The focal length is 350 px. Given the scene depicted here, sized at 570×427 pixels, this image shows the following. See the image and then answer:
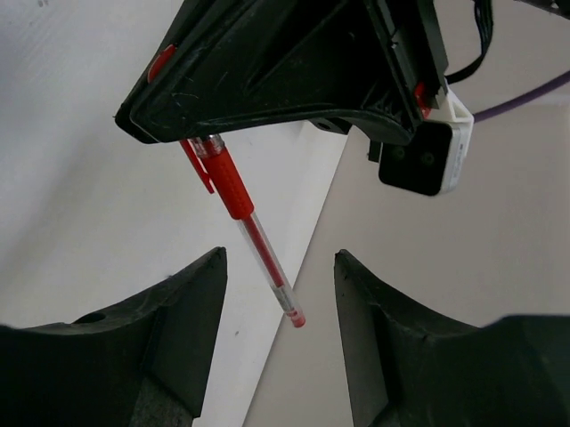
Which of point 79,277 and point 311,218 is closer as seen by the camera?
point 79,277

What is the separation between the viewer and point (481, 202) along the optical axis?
69.7 cm

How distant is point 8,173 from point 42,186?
0.086 ft

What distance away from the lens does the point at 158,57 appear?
107 millimetres

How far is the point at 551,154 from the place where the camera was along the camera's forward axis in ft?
2.244

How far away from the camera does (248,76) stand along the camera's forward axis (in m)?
0.111

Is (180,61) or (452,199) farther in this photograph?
(452,199)

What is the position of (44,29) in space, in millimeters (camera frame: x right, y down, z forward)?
(-200, -146, 279)

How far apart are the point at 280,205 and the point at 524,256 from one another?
44.9 cm

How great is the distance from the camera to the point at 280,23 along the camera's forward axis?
0.365ft

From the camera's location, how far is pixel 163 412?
79 millimetres

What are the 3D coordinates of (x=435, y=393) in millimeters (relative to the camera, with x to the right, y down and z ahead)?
(21, 26, 50)

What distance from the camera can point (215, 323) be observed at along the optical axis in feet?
0.417

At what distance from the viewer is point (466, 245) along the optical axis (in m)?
0.671

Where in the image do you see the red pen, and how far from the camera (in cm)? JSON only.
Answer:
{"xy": [245, 209], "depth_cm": 13.7}

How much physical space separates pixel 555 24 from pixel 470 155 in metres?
0.264

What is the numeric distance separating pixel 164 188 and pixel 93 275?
12.0cm

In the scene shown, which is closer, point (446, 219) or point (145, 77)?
point (145, 77)
